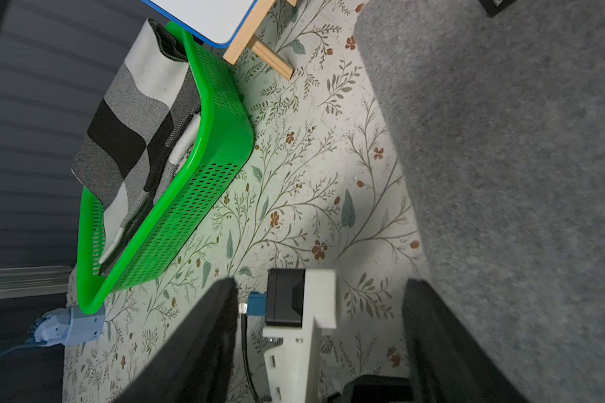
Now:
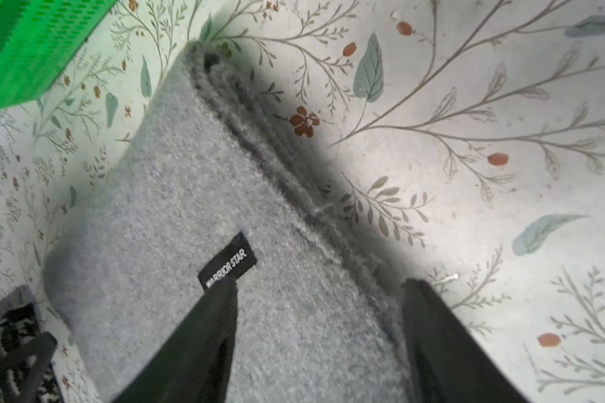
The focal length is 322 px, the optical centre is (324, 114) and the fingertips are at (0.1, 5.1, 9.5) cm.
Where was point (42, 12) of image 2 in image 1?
[179, 212]
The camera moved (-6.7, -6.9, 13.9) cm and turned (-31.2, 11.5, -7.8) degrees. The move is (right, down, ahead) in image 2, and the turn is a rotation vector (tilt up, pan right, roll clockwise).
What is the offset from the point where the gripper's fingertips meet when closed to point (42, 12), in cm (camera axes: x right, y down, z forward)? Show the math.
Same point in image 1: (179, 212)
Lens distortion: small
Corrected for the turn = (179, 212) rotated by (31.2, -11.5, 7.8) degrees = (90, 4)
Parallax in x = 90 - 42 = 48 px
Pixels from centre = 90 - 324 = -234 px
Depth = (focal length * move right - pixels from centre * move ahead) / parallax = (322 * (-6.7) - (-234) * 13.9) / 48 = (-2157.4 - (-3252.6)) / 48 = 1095.2 / 48 = 22.8 cm
Right of the camera: about -20.0 cm
Down from the camera: about -6.7 cm
Offset = (right, down, depth) - fingertips = (-20.0, -6.7, 22.8) - (0.1, 5.1, 9.5) = (-20.1, -11.8, 13.3) cm
If I closed now, would that point be between the fingertips? no
